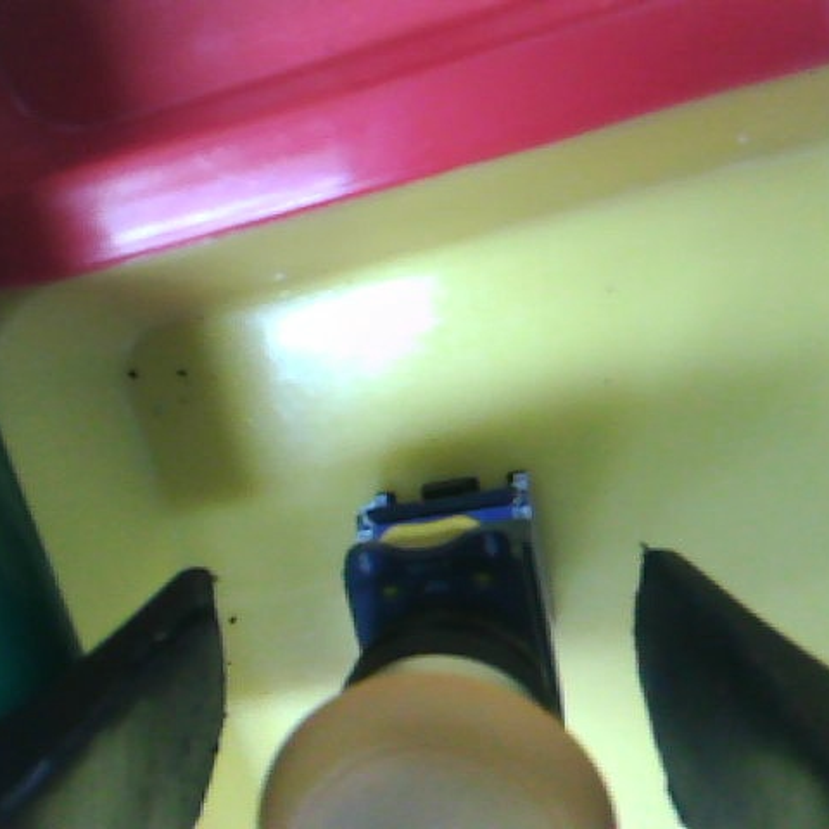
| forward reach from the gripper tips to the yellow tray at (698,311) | 5 cm |
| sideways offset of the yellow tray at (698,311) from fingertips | Right: 5 cm |
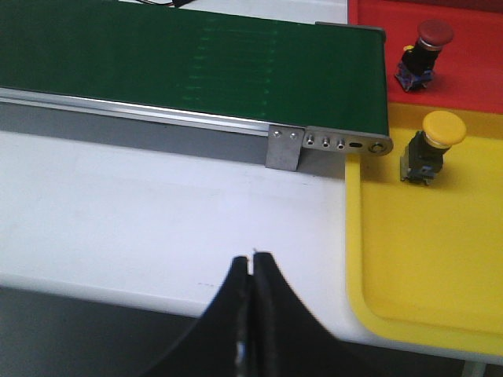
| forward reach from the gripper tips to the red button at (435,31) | 35 cm |
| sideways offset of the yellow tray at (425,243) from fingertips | Right: 16 cm |
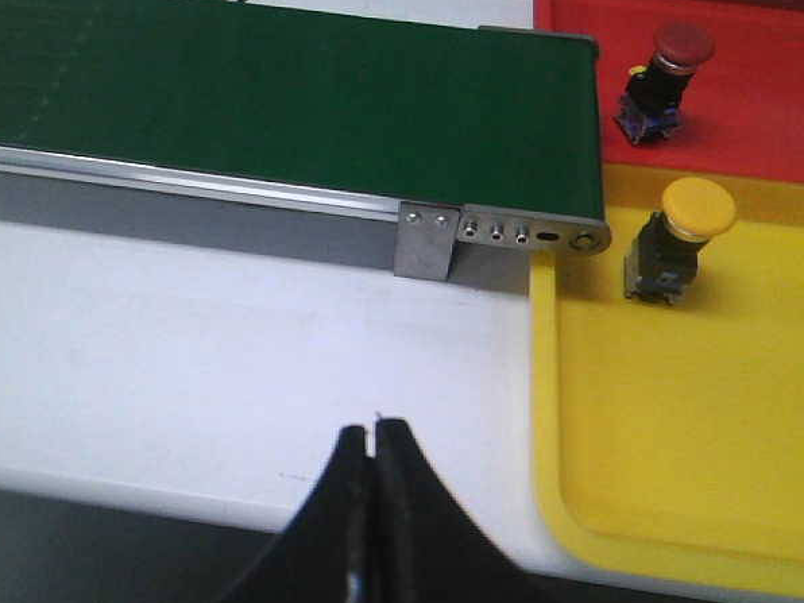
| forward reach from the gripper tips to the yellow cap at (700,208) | 24 cm |
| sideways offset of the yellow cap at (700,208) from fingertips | Right: 17 cm |
